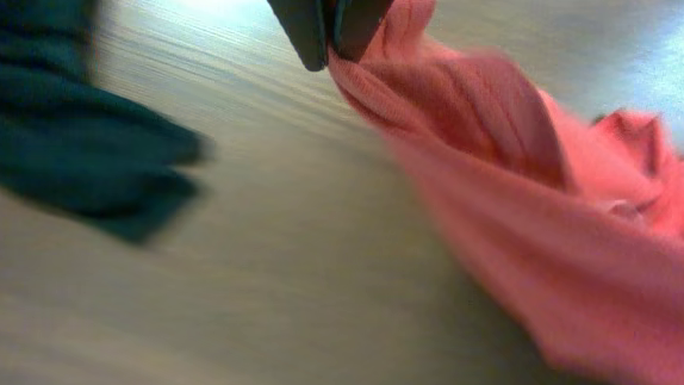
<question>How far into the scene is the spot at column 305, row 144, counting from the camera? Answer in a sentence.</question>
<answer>The spot at column 305, row 144 has a depth from the camera of 345 mm.</answer>
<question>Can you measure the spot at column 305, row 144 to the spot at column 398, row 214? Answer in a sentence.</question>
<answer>The Euclidean distance from the spot at column 305, row 144 to the spot at column 398, row 214 measures 105 mm.</answer>
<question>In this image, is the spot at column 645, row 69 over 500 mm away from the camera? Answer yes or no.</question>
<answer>No</answer>
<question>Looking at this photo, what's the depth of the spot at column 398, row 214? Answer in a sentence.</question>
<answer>By my estimate, the spot at column 398, row 214 is 349 mm from the camera.</answer>
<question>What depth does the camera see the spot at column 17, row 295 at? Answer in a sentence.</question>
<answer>The spot at column 17, row 295 has a depth from the camera of 352 mm.</answer>
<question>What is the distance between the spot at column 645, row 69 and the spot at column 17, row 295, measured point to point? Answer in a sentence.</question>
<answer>Measured in 3D, the distance from the spot at column 645, row 69 to the spot at column 17, row 295 is 606 mm.</answer>
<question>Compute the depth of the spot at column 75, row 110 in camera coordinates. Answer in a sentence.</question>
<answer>The z-distance from the camera to the spot at column 75, row 110 is 328 mm.</answer>
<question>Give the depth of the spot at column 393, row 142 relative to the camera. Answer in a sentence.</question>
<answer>In this image, the depth of the spot at column 393, row 142 is roughly 345 mm.</answer>
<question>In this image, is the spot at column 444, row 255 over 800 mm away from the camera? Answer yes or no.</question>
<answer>No</answer>
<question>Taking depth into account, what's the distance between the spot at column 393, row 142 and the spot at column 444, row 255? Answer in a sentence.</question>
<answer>In the real scene, the spot at column 393, row 142 and the spot at column 444, row 255 are separated by 112 mm, point to point.</answer>
